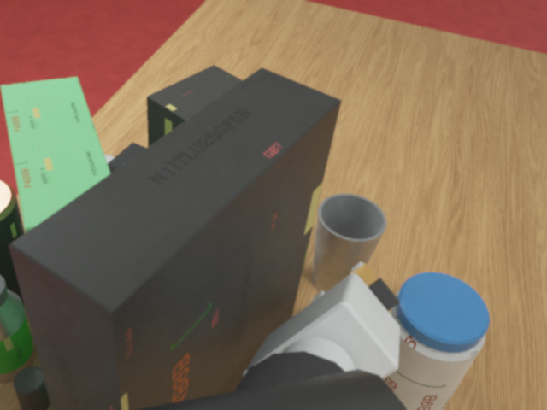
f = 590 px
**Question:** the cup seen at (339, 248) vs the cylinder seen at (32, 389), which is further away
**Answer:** cup

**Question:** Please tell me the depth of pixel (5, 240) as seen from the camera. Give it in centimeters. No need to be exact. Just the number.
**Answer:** 50

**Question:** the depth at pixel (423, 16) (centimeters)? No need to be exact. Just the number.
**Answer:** 272

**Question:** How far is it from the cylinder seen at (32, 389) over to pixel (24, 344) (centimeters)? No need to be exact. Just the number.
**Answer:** 5

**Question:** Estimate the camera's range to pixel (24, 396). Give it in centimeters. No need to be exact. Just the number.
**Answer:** 46

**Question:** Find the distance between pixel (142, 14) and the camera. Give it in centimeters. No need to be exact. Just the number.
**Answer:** 243

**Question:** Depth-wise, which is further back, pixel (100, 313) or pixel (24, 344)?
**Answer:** pixel (24, 344)

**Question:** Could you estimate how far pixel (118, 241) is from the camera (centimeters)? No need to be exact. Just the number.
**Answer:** 24

